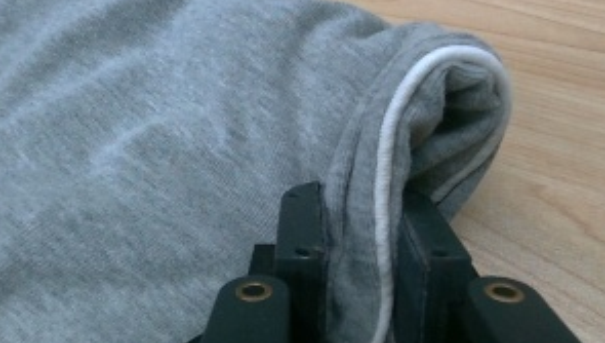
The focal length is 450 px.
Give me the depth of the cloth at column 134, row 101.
10.7 centimetres.

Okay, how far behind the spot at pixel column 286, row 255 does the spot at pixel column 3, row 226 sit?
2.4 centimetres.

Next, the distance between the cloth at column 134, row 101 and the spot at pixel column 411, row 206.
6.9 centimetres.

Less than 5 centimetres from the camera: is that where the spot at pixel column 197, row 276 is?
No.

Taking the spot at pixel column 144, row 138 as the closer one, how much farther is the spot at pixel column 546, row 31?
4.5 centimetres.

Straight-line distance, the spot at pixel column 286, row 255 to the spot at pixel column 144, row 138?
4.8 centimetres.

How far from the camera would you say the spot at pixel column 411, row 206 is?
8.2 centimetres.

